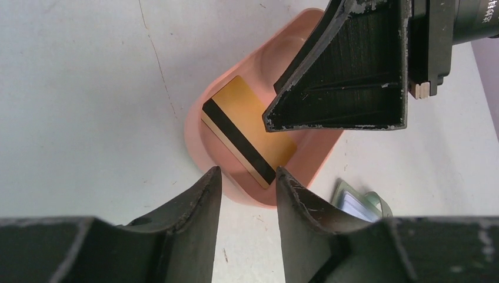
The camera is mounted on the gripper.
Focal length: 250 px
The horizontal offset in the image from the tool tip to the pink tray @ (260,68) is 1.1 centimeters to the right.
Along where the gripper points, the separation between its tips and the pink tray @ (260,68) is 12.0 centimeters.
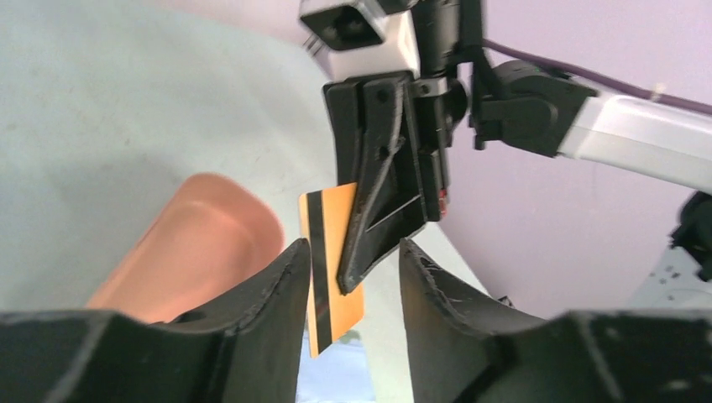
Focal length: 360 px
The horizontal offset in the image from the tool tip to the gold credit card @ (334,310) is 1.1 centimeters to the left.
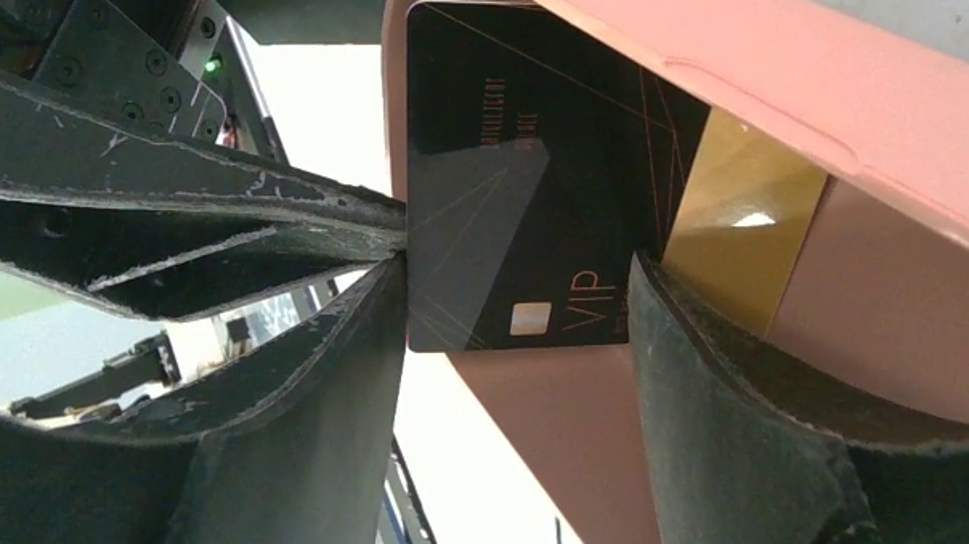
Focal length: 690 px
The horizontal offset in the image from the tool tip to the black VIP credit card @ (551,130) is 0.6 centimeters to the right.
